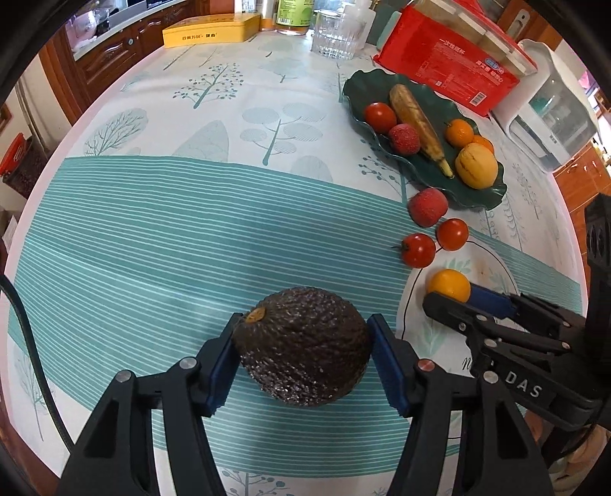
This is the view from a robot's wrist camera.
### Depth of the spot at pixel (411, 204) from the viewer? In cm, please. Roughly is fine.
~18 centimeters

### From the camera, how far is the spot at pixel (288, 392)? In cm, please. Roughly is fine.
~8 centimeters

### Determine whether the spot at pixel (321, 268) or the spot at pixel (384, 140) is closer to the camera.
The spot at pixel (321, 268)

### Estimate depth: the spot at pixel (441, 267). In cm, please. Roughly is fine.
~18 centimeters

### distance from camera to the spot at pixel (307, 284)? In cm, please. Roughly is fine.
~16 centimeters

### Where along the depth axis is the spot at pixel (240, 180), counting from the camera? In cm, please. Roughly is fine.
~17 centimeters

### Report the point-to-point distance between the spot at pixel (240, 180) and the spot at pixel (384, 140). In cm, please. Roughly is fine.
~14 centimeters

